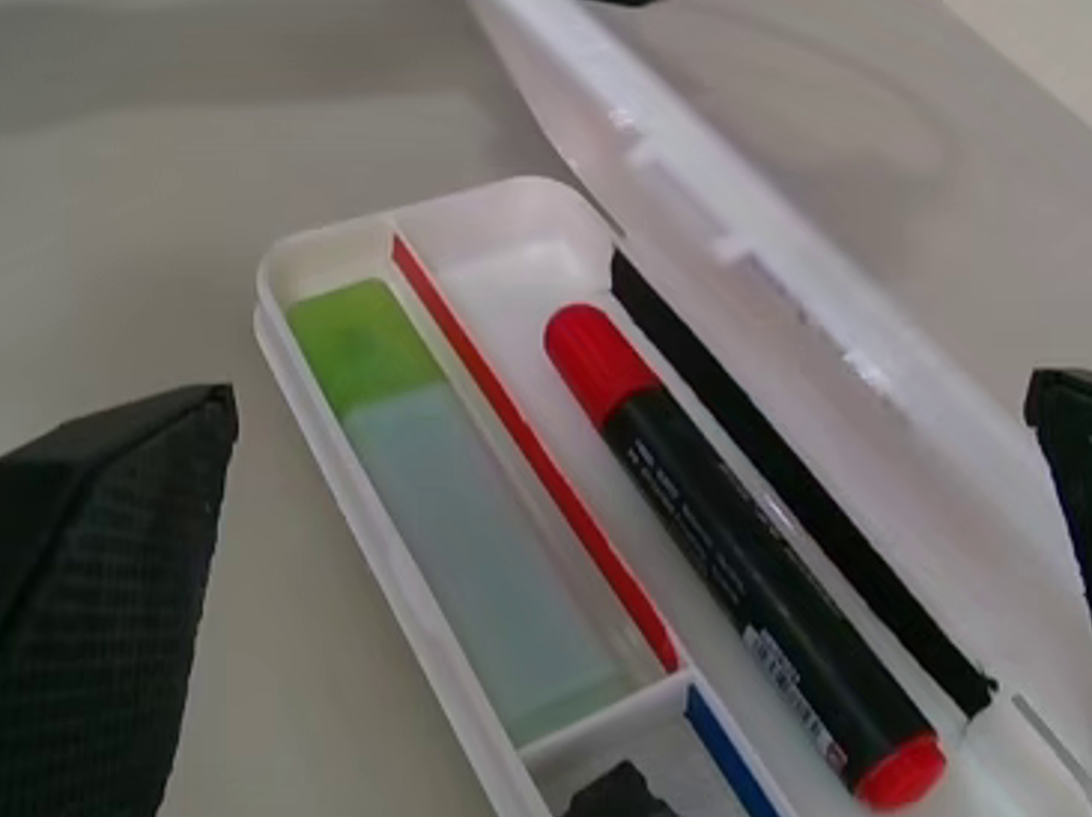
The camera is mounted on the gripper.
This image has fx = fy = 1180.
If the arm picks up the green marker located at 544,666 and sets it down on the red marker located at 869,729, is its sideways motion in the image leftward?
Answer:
no
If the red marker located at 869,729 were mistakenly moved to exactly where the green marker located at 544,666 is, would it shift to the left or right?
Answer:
left
